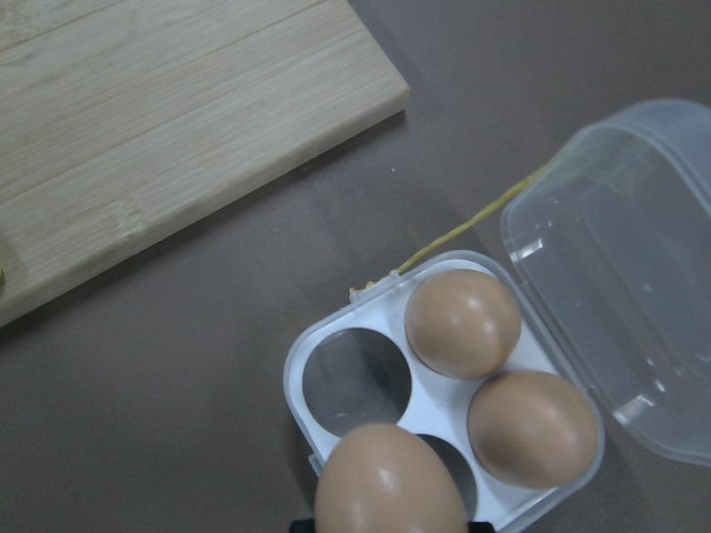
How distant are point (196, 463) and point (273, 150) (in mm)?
139

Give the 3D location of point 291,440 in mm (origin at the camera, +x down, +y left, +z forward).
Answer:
(72, 27, 218)

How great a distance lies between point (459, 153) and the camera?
26.4cm

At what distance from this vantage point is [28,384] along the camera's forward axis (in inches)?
8.39

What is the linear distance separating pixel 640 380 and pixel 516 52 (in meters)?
0.186

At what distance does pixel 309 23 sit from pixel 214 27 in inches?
1.79

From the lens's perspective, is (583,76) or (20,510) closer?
(20,510)

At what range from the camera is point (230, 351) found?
0.225 meters

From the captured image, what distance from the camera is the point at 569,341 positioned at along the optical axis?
20.4 centimetres

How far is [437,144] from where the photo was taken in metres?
0.264

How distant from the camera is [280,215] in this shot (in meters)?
0.244

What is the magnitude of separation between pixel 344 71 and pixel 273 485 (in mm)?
191

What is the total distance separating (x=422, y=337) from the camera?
7.58 inches

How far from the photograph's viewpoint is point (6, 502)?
0.659ft

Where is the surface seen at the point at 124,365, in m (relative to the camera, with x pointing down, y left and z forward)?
(0.041, 0.098, 0.219)

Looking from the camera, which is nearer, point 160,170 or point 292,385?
point 292,385

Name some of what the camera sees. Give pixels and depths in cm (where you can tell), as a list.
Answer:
- transparent lid (623, 255)
- light-brown egg (388, 483): 13.7 cm
- box (297, 376): 19.5 cm
- yellow string (483, 214)

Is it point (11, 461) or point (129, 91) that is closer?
point (11, 461)
